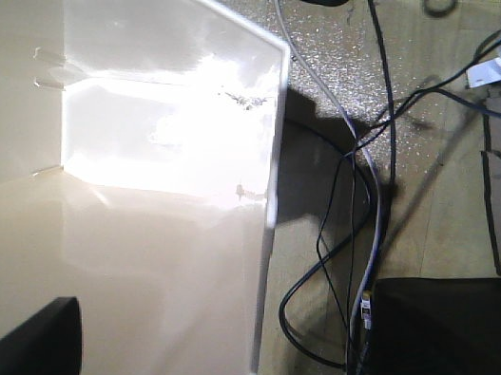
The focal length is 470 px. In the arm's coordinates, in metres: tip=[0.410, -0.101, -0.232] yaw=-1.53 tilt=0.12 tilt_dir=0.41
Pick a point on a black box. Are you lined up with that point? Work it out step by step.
Black box: at (454, 370)
Going straight down, the gripper lands at: (238, 131)
Offset right in the picture ≈ 0.041 m
Offset up in the picture ≈ 0.012 m (measured parallel to the ground, though from here the point appears below the landing spot)
Picture right, in the arm's axes = (cos(yaw), sin(yaw)) = (cos(-1.53), sin(-1.53)) = (0.041, -0.999)
Picture up, in the arm's axes = (-sin(yaw), cos(yaw)) = (0.999, 0.041)
Move = offset right × picture right + offset up × picture up = 0.041 × (0.041, -0.999) + 0.012 × (0.999, 0.041) = (0.014, -0.040) m
Goal = tip + move = (0.410, -0.101) + (0.014, -0.040) = (0.424, -0.141) m
Distance to move = √(0.014² + (-0.040)²) = 0.042 m
Lined up (within 0.02 m)? 0.042 ≥ 0.02, so no
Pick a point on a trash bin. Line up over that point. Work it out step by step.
Trash bin: at (160, 237)
Going straight down, the gripper lands at: (238, 131)
Offset right in the picture ≈ -0.076 m
Offset up in the picture ≈ -0.090 m
Picture right, in the arm's axes = (cos(yaw), sin(yaw)) = (cos(-1.53), sin(-1.53)) = (0.041, -0.999)
Picture up, in the arm's axes = (-sin(yaw), cos(yaw)) = (0.999, 0.041)
Move = offset right × picture right + offset up × picture up = -0.076 × (0.041, -0.999) + (-0.090) × (0.999, 0.041) = (-0.093, 0.072) m
Goal = tip + move = (0.410, -0.101) + (-0.093, 0.072) = (0.317, -0.029) m
Distance to move = √((-0.093)² + 0.072²) = 0.118 m
Lined up already (within 0.02 m)? 0.118 ≥ 0.02, so no
